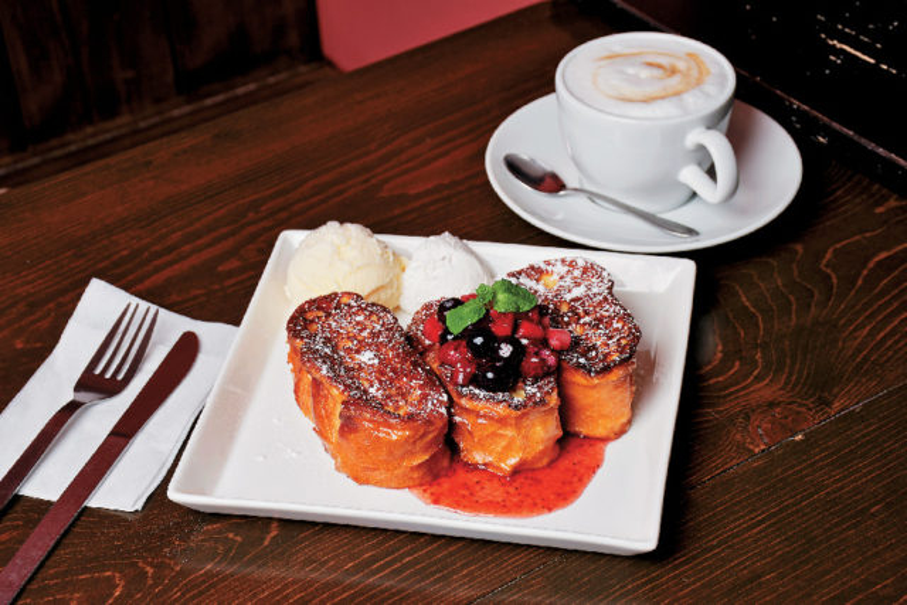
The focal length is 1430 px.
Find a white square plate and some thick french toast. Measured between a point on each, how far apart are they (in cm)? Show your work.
White square plate: pixel (308, 482), depth ≈ 64.2 cm
Thick french toast: pixel (367, 391), depth ≈ 64.1 cm
Offset in the image plane ≈ 4.9 cm
Depth offset = 64.2 - 64.1 = 0.1 cm
Distance = √(offset in the image plane² + depth offset²) = √(4.9² + 0.1²) = 4.9 cm
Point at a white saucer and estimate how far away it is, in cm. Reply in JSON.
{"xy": [624, 230], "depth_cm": 76.5}
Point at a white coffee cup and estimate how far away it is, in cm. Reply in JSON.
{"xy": [648, 118], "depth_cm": 74.1}
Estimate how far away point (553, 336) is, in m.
0.645
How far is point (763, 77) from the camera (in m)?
0.856
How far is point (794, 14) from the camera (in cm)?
88.2
